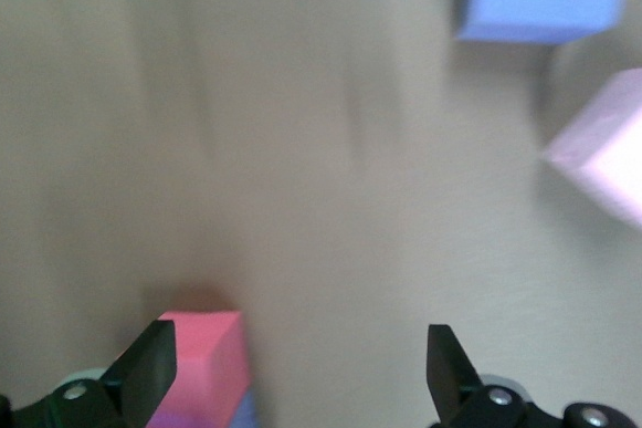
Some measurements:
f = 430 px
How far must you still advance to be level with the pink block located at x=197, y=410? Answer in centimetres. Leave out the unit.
6.0
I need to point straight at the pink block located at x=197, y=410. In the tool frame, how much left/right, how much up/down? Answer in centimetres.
left 6.1, down 6.6
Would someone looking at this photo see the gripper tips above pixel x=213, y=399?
yes
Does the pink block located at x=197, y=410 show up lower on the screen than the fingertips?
yes
